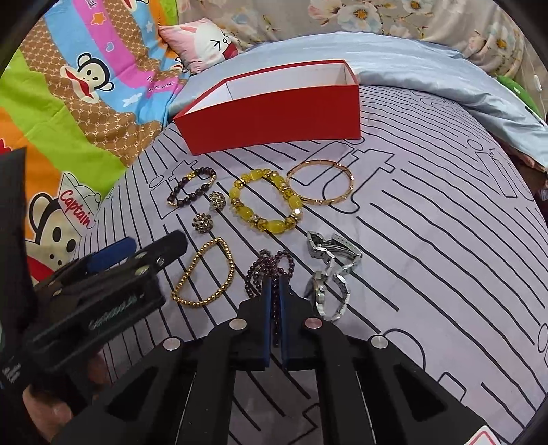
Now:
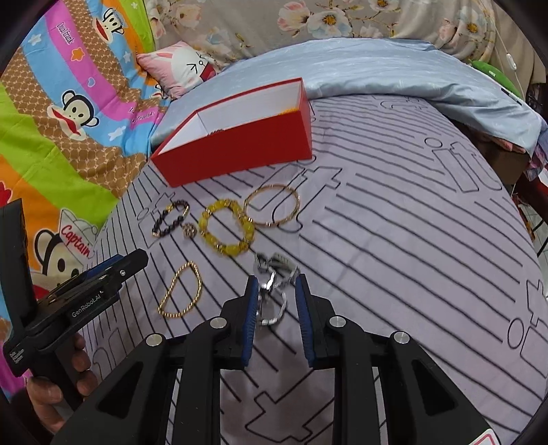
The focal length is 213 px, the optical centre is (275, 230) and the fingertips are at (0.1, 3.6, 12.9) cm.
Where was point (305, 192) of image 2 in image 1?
[358, 172]
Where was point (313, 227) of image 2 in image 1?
[371, 210]
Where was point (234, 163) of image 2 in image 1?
[271, 134]
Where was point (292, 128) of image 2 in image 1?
[344, 102]
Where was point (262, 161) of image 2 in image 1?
[305, 135]
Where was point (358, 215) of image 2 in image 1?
[417, 204]
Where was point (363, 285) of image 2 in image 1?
[429, 280]
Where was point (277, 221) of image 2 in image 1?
[329, 199]
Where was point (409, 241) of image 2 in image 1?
[467, 238]
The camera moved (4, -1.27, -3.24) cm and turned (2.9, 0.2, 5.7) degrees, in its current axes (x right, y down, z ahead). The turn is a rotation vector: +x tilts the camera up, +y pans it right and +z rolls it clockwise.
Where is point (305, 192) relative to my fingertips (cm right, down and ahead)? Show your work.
In image 1: (358, 172)
Lens distortion: too large to triangulate
Estimated depth ≈ 21.7 cm
Right of the camera = (x - centre x) × depth / focal length = (305 - 275) × 21.7 / 213 = 3.1 cm
Down from the camera = (y - centre y) × depth / focal length = (192 - 230) × 21.7 / 213 = -3.9 cm
From the fingertips = (right, down, depth) - fingertips = (3.1, -3.9, 21.7) - (0.1, 3.6, 12.9) = (3.0, -7.5, 8.8) cm
Between the fingers? no
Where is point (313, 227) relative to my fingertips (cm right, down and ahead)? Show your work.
In image 1: (371, 210)
Lens distortion: too large to triangulate
Estimated depth ≈ 18.9 cm
Right of the camera = (x - centre x) × depth / focal length = (313 - 275) × 18.9 / 213 = 3.4 cm
Down from the camera = (y - centre y) × depth / focal length = (227 - 230) × 18.9 / 213 = -0.3 cm
From the fingertips = (right, down, depth) - fingertips = (3.4, -0.3, 18.9) - (0.1, 3.6, 12.9) = (3.3, -3.9, 6.0) cm
Between the fingers? no
